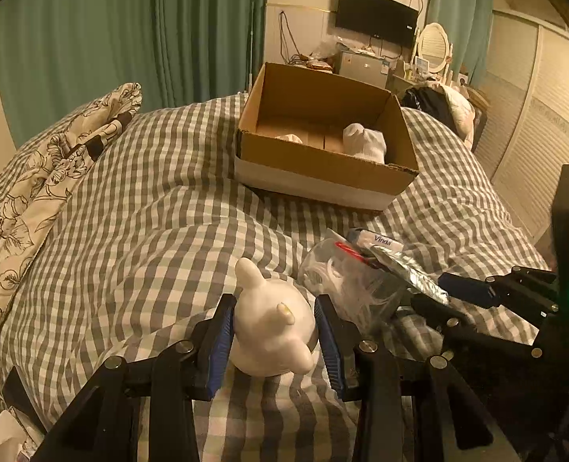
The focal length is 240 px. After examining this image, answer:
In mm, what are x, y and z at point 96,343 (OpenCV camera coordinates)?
(-157, 93, 143)

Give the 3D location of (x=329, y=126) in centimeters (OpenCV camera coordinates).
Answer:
(8.2, -19.1, 41.3)

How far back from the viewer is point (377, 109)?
0.36 metres

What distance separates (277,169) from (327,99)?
195mm

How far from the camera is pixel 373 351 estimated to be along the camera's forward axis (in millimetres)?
73

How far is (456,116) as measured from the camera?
0.90 metres

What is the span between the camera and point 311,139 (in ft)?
1.29

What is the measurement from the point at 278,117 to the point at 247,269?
376mm

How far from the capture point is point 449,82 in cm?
165.9

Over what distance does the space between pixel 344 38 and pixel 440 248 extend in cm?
210.0

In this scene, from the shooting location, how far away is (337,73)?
148.4cm

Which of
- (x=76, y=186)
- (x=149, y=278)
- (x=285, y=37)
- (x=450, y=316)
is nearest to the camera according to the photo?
(x=450, y=316)

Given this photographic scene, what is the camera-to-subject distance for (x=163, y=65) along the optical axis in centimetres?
153.4

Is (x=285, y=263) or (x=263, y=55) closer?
(x=285, y=263)

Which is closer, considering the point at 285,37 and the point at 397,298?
the point at 397,298

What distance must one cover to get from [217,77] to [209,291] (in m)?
2.16

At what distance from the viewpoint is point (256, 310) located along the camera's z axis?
0.10 m

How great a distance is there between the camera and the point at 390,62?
64.68 inches

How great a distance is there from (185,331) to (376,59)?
2.00 meters

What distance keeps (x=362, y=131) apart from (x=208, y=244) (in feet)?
0.88

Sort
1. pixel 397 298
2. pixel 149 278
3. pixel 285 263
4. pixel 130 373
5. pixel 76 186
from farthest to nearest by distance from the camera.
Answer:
pixel 76 186 > pixel 285 263 > pixel 397 298 > pixel 149 278 > pixel 130 373

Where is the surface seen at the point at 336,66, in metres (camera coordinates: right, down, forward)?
(0.394, -1.218, 1.483)

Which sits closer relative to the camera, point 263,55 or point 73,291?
point 73,291
